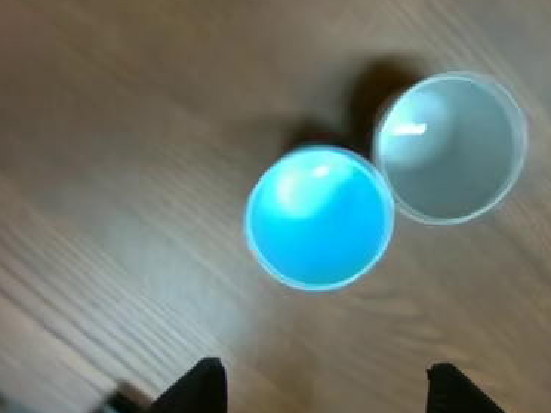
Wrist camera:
Input: the blue bowl at pixel (320, 206) how wide
Roughly is fine.
Output: 8 centimeters
Input: Tell me the distance between the camera and the blue bowl at pixel (320, 206). Roughly is fine.
Output: 27 centimeters
